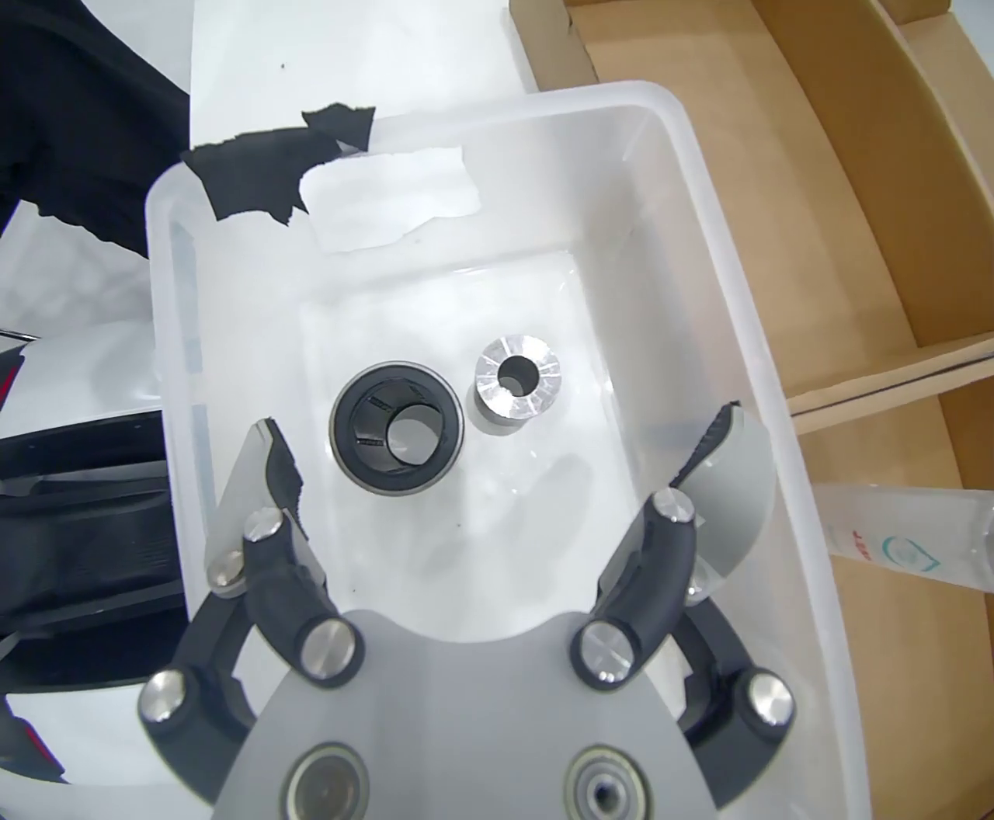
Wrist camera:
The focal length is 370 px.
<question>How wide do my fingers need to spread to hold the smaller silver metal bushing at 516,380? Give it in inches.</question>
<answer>1.5 inches</answer>
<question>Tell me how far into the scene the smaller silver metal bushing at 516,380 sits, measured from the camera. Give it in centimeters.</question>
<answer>17.4 centimeters</answer>
